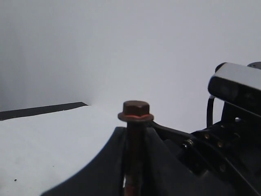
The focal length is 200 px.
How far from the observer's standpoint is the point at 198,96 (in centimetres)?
67.1

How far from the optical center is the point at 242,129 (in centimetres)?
17.3

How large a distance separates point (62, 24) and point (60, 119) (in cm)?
47.4

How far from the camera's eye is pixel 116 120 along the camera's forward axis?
785mm

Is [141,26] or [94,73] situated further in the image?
[94,73]

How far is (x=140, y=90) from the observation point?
2.521 ft

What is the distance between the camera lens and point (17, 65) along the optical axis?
1059 mm

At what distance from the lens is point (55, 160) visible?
0.446 metres

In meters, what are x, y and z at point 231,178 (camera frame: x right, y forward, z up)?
(0.067, 0.136, -0.060)

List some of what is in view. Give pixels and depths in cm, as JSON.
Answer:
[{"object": "rusty bolt", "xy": [135, 122], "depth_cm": 10.6}]

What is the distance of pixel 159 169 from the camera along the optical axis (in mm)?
74

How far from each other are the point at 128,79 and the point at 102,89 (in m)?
0.131

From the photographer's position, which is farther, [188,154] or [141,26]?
[141,26]

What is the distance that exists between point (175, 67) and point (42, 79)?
66.0 cm

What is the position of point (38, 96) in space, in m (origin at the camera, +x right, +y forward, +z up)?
(-0.464, 1.016, -0.034)

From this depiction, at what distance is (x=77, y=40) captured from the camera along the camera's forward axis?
878mm

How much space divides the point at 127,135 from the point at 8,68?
3.893 ft

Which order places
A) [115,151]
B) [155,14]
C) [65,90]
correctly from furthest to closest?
[65,90] → [155,14] → [115,151]
